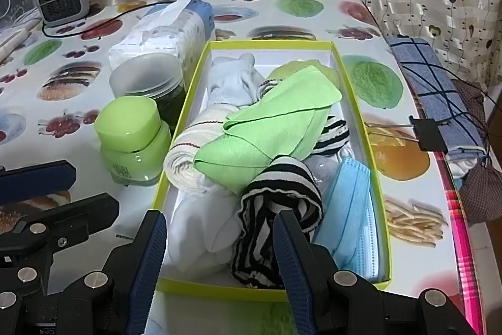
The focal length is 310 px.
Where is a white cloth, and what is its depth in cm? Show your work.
Pixel: (180, 169)
Edges: (182, 191), (210, 106)
Size in the image = sqrt((210 - 182)^2 + (191 - 106)^2) = 89 px
Actual size: about 6.8 cm
Depth = focal length * actual size / size in the image = 310 * 6.8 / 89 = 23.7 cm
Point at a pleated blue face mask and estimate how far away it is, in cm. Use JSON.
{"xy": [347, 199], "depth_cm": 18.3}
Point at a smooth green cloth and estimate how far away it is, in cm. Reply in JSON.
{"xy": [285, 123], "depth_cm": 17.5}
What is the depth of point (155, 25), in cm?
29.8
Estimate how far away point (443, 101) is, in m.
0.546
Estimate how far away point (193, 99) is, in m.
0.298
